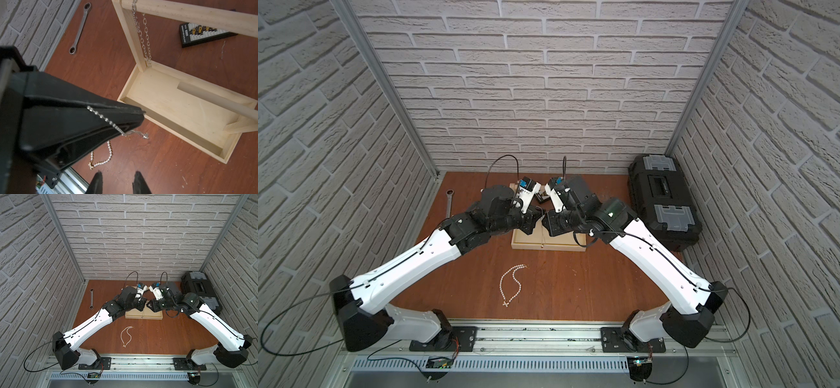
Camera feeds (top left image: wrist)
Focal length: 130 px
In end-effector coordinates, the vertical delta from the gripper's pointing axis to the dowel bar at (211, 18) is 0.105 metres up.
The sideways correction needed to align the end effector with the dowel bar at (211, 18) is 0.108 metres to the right.
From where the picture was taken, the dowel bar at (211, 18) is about 0.154 metres away.
